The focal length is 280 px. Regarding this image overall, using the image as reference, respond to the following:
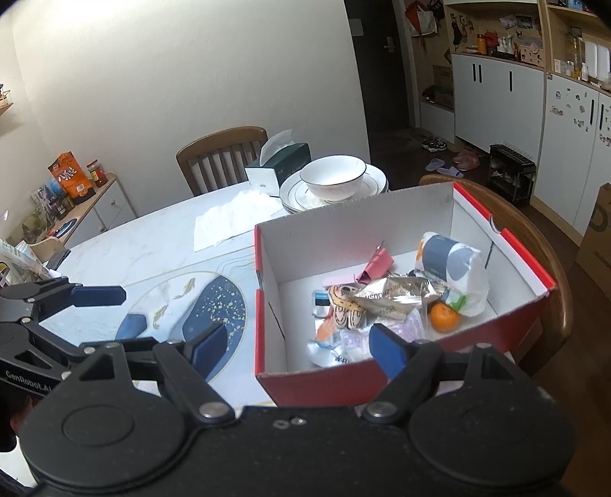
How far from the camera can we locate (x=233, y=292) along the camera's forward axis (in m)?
0.43

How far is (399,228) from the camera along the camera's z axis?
0.38m

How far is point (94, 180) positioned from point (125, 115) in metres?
0.35

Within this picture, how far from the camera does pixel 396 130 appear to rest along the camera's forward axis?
9.444 ft

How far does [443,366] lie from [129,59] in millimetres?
1478

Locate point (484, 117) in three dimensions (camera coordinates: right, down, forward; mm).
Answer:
(1468, -1142, 1691)

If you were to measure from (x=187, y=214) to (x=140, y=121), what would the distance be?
818mm

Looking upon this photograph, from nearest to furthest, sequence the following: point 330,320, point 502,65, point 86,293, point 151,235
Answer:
1. point 86,293
2. point 330,320
3. point 151,235
4. point 502,65

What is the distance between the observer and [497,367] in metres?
0.07

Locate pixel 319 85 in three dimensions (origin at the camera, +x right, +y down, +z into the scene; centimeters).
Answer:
(9.5, -81.7, 114.3)

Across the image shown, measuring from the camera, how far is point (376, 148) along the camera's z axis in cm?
259.9

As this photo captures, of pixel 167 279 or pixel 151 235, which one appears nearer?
pixel 167 279

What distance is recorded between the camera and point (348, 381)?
21.1 centimetres

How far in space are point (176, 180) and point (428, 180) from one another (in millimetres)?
1200

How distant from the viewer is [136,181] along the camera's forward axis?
1.26m

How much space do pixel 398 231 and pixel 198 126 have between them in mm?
1151

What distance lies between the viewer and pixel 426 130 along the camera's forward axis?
104.68 inches

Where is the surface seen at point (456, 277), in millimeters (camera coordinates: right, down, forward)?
(162, 16, 260)

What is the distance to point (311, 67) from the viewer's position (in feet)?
3.55

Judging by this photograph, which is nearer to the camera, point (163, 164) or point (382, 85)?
point (163, 164)

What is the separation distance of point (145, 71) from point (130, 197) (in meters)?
0.67

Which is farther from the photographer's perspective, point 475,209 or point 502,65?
point 502,65

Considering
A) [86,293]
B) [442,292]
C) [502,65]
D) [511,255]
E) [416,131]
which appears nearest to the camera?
[86,293]
